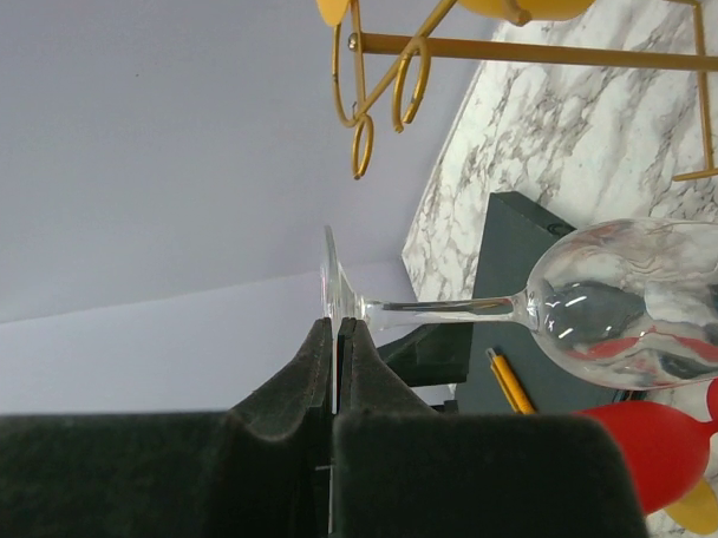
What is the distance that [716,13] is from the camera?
377 millimetres

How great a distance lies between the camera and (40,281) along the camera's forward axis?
2.906 ft

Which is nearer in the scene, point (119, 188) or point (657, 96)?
point (657, 96)

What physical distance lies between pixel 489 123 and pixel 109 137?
0.563 metres

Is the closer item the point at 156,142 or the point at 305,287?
the point at 156,142

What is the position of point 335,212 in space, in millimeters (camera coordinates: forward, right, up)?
(972, -48, 118)

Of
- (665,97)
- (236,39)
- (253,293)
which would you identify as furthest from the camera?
(253,293)

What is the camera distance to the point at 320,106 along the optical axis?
72.3 centimetres

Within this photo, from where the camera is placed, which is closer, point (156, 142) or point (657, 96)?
point (657, 96)

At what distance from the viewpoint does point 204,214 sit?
2.816 feet

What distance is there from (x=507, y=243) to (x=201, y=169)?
49.9 centimetres

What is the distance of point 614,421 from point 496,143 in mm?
471

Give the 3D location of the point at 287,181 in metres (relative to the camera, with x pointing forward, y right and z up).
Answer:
(0.848, -0.131, 0.161)

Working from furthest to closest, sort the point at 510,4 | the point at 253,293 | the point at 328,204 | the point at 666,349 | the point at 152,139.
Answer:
1. the point at 253,293
2. the point at 328,204
3. the point at 152,139
4. the point at 666,349
5. the point at 510,4

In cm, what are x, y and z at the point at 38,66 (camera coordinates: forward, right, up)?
(55.2, -38.5, 24.4)

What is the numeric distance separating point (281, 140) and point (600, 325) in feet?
2.215

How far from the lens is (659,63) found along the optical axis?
0.304 metres

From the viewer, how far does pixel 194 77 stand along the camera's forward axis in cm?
62.0

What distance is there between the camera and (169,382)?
95.3 cm

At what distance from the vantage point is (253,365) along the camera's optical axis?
1.002 metres

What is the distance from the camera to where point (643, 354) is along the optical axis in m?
0.161

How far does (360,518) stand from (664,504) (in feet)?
1.329

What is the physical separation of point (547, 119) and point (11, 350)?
106.7cm
